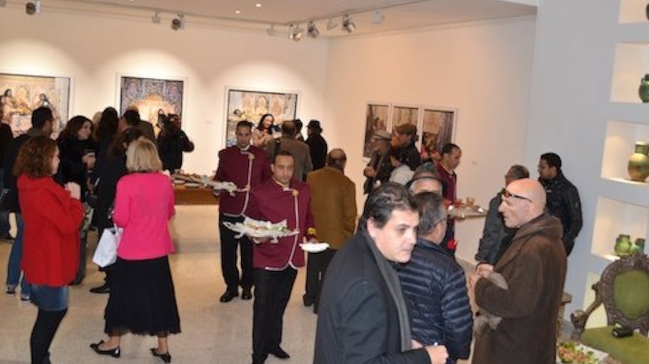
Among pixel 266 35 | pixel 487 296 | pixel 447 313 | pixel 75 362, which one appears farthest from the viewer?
pixel 266 35

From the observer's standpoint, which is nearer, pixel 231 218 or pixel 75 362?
pixel 75 362

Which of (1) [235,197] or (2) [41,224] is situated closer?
(2) [41,224]

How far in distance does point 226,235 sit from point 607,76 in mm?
4187

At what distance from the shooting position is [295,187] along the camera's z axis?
18.0ft

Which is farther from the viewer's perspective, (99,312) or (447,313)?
(99,312)

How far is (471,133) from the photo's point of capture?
1013cm

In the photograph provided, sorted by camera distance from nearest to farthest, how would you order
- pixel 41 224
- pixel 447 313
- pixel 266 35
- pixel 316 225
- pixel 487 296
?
pixel 447 313
pixel 487 296
pixel 41 224
pixel 316 225
pixel 266 35

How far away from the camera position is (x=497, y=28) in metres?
9.63

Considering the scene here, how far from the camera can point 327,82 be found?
1489 cm

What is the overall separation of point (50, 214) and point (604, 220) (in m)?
5.30

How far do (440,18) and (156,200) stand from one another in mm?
6169

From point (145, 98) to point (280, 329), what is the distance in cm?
872

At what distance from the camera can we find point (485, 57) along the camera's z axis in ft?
32.4

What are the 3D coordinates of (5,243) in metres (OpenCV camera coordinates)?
(-4.15, 0.80, 9.18)

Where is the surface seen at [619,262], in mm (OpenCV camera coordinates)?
(2296, 625, 5431)

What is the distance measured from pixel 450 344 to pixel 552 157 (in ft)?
14.8

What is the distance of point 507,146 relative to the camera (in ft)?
30.9

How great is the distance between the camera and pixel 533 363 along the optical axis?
3859mm

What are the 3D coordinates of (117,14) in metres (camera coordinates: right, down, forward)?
(-3.72, -3.02, 12.71)

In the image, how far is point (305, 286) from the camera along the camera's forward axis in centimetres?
748

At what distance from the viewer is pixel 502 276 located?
383 cm

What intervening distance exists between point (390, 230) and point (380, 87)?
33.2 ft
